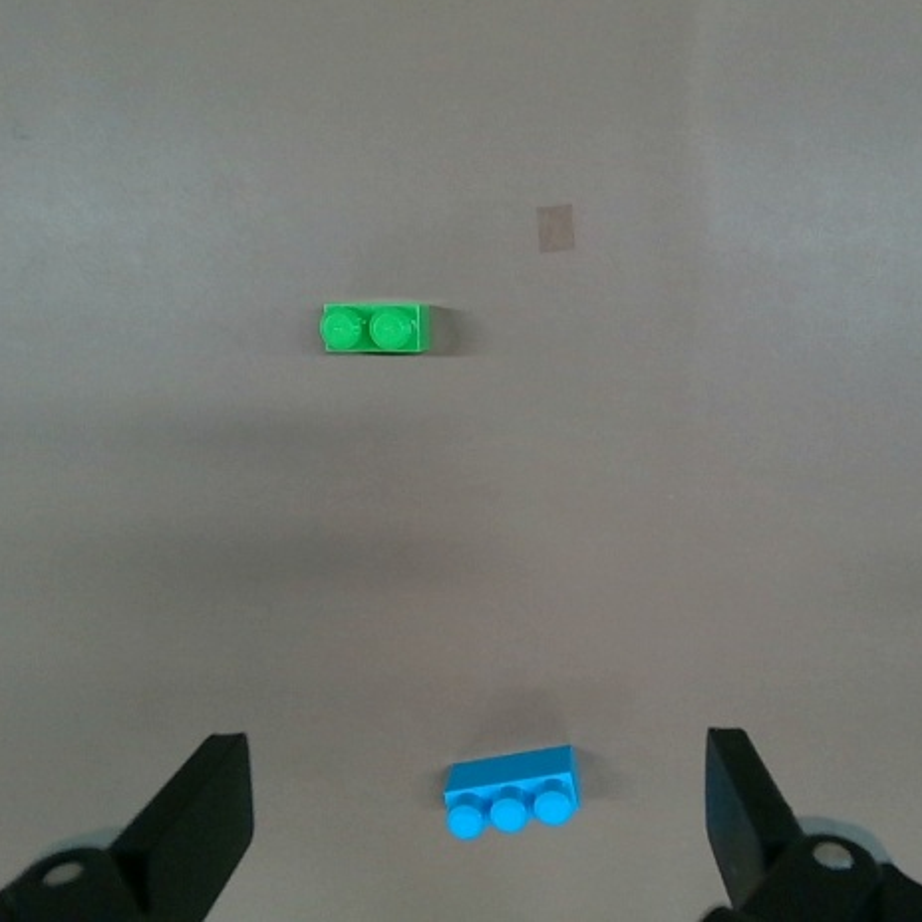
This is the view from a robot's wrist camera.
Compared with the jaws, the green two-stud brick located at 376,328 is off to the left.
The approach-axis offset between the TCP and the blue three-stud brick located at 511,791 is 37.4 centimetres.
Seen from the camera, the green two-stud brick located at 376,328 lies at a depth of 48.8 centimetres.
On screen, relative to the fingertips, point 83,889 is lower.
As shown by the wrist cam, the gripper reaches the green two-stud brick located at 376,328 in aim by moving up.
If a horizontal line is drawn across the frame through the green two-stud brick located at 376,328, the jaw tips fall below it.
